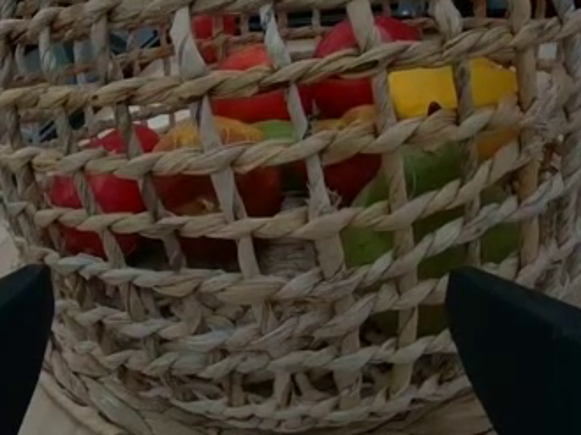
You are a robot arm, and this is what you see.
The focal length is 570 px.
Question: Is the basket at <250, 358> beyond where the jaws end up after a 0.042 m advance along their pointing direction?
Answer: Yes

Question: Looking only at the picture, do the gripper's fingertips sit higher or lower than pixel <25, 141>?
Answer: Lower

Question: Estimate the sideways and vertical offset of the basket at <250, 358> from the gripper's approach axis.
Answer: 0.004 m right, 0.069 m down

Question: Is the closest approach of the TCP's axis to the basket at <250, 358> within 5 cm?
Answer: No

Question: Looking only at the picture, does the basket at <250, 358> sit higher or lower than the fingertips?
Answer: Lower

